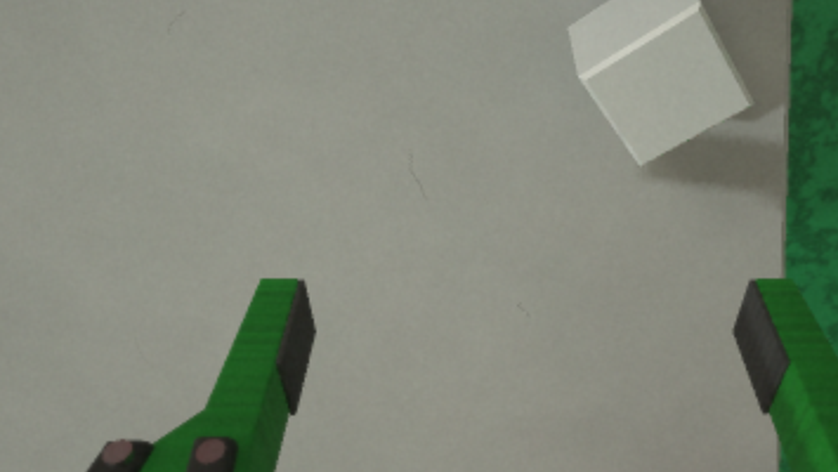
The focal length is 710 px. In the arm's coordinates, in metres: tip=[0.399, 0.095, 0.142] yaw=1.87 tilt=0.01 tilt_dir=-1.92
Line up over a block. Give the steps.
Block: pixel (657, 64)
Spot straight below the gripper: (516, 126)
Gap right in the picture: about 0.031 m
Gap up in the picture: about 0.036 m
Picture right, in the arm's axes = (cos(yaw), sin(yaw)) = (cos(1.87), sin(1.87)) = (-0.295, 0.956)
Picture up, in the arm's axes = (-sin(yaw), cos(yaw)) = (-0.956, -0.295)
Move = gap right * picture right + gap up * picture up = 0.031 * (-0.295, 0.956) + 0.036 * (-0.956, -0.295) = (-0.044, 0.019) m
New position = tip + move = (0.399, 0.095) + (-0.044, 0.019) = (0.355, 0.114) m
Length of the move = sqrt((-0.044)^2 + 0.019^2) = 0.048 m
Lined up before moving (within 0.02 m)? 0.048 >= 0.02, so no
